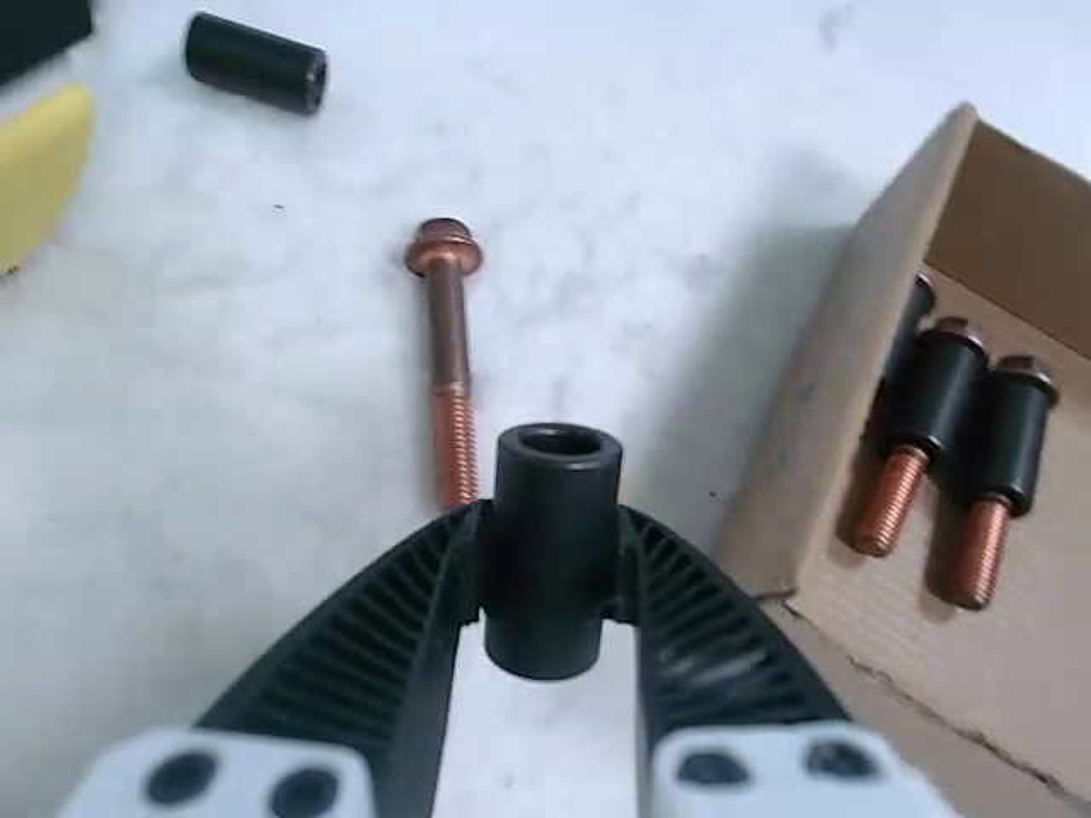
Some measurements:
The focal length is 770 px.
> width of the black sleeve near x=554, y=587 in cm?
2.2 centimeters.
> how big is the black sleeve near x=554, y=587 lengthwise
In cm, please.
4.2 centimeters.
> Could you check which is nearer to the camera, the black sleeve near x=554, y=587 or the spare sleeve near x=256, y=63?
The black sleeve.
